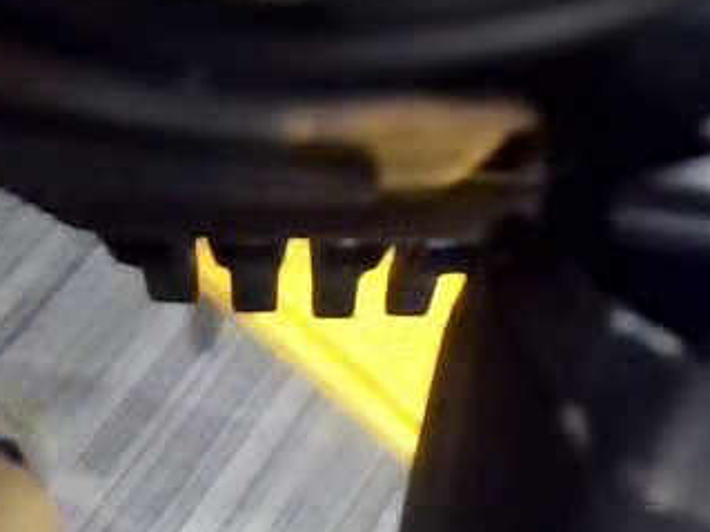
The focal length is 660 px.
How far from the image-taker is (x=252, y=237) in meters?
0.069

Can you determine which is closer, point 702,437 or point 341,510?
point 702,437

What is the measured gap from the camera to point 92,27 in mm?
46

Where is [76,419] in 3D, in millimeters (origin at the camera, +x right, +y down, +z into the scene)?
(-238, 131, 542)

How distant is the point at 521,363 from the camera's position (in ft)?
0.170

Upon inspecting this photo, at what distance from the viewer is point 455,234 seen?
67 millimetres

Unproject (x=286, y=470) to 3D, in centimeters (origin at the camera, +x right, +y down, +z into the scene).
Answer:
(-6.6, 19.8, 62.0)

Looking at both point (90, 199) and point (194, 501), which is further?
point (194, 501)

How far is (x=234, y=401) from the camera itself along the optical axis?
1.986ft

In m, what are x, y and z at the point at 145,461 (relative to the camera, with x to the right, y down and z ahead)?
(-0.186, 0.174, 0.564)

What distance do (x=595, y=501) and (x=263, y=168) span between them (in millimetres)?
35

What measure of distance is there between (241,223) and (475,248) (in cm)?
2.4

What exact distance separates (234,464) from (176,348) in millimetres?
122

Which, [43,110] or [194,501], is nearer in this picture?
[43,110]

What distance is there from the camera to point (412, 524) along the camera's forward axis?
0.230 ft

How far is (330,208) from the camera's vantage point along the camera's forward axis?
0.060m

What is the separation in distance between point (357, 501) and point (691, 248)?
64.5cm

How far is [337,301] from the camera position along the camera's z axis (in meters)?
0.112

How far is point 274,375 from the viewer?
62.6 cm

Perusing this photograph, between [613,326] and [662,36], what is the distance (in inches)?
0.75
